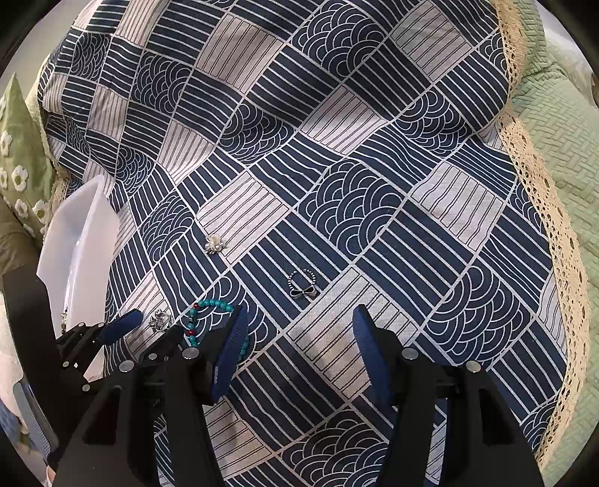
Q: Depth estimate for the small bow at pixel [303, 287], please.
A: 17.9 cm
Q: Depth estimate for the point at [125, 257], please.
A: 23.4 cm
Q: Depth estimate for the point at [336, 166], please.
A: 20.6 cm
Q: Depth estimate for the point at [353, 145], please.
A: 21.1 cm
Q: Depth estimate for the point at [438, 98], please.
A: 17.3 cm
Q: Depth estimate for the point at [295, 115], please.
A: 22.4 cm
